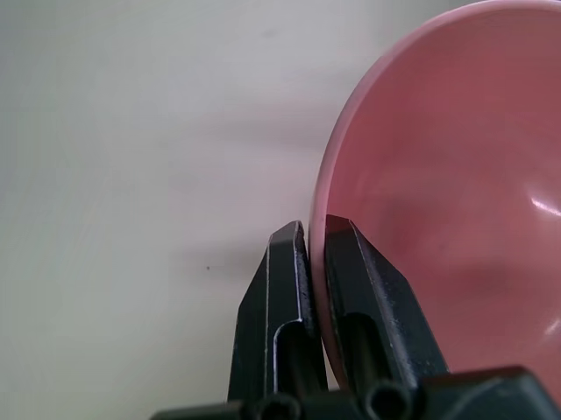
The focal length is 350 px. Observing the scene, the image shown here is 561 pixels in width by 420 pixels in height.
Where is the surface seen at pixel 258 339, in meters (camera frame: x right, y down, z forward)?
(-0.003, 0.024, 0.062)

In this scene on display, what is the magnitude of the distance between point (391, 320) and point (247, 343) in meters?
0.026

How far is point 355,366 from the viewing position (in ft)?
0.202

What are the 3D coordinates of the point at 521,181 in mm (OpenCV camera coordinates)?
(98, -11, 136)

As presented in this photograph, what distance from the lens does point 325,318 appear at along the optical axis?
0.072 meters

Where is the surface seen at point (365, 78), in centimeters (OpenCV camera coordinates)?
(2.0, -2.9, 7.7)

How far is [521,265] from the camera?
0.138m

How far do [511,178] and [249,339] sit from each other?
127 millimetres

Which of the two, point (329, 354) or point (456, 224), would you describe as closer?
point (329, 354)

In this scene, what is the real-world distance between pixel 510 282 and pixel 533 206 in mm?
32

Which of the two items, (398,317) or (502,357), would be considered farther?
(502,357)

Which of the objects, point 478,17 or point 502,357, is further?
point 502,357

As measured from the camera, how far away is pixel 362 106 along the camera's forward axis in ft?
0.259

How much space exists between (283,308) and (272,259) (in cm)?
1.3

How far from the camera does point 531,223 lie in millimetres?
138

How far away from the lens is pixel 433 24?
0.255 ft

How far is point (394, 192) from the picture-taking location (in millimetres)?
124

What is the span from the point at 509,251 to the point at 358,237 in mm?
97

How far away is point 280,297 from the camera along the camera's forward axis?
0.067m

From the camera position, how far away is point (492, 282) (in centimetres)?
13.6

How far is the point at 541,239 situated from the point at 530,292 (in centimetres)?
2.2
